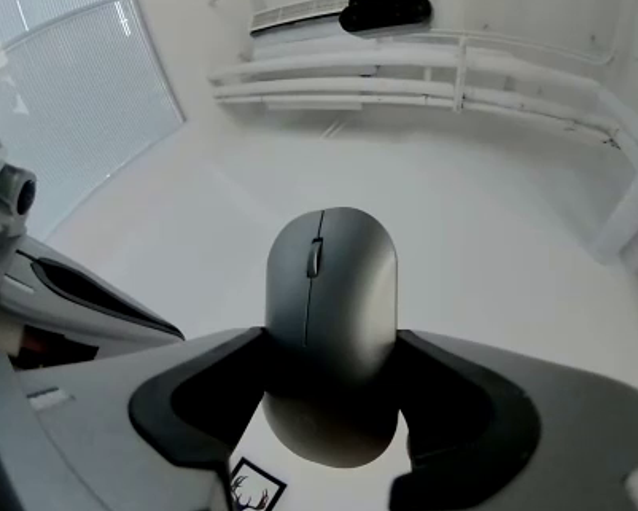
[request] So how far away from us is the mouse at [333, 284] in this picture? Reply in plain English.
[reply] Depth: 0.10 m.
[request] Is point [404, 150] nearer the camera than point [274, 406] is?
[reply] no
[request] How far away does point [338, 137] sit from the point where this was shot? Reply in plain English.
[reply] Around 1.66 m.
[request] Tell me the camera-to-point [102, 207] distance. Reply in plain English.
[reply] The depth is 1.41 m.
